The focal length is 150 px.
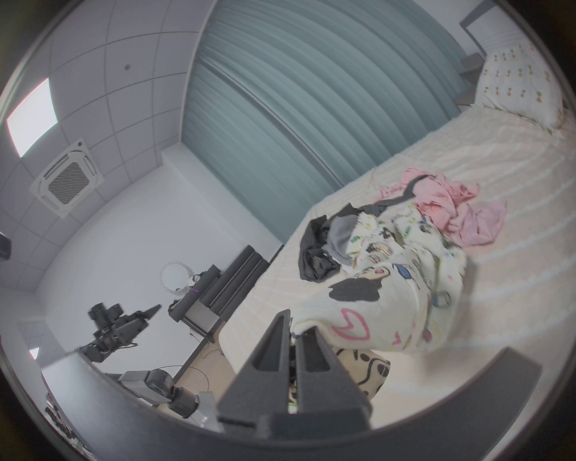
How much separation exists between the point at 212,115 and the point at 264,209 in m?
1.612

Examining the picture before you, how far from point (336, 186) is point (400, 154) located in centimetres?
83.6

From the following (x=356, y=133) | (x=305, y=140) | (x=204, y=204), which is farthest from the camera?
(x=204, y=204)

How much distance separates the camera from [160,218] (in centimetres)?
221.5

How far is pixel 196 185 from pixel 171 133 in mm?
1093

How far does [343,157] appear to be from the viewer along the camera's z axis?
4.520 ft

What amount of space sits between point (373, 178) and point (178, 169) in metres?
2.899

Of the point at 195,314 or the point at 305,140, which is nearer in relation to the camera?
the point at 305,140

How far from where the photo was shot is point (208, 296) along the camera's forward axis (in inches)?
78.09

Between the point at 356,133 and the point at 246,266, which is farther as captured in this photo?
the point at 246,266

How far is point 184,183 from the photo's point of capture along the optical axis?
240.4 cm

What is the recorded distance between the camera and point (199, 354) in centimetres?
183.0

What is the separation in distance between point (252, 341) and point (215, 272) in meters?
1.898

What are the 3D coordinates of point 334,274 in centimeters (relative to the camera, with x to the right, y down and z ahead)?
(16.2, 15.3, 51.8)

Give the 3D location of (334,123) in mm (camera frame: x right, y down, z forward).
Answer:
(424, -959, 1194)

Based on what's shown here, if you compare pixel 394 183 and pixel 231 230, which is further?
pixel 231 230

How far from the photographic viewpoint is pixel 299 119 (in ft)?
4.297

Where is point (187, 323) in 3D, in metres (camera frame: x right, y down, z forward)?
(-1.444, 1.333, 1.797)

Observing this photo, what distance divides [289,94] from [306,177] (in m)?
0.903

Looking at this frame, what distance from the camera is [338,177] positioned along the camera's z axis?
1540 millimetres

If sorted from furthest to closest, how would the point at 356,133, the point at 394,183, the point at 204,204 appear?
1. the point at 204,204
2. the point at 356,133
3. the point at 394,183

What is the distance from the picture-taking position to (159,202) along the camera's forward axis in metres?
2.269

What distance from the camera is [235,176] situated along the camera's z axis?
234.1cm
